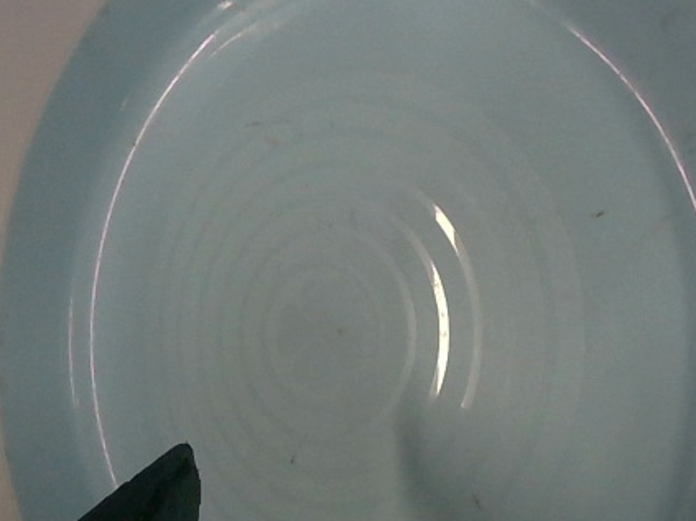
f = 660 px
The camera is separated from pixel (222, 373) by 15.1 cm.
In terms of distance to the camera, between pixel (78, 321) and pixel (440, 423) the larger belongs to pixel (78, 321).
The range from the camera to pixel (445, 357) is 11.8 cm.
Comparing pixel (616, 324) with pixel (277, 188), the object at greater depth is pixel (277, 188).
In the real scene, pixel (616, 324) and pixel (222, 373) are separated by 8.9 cm, point to point.
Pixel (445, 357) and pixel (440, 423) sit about 1.2 cm from each other.
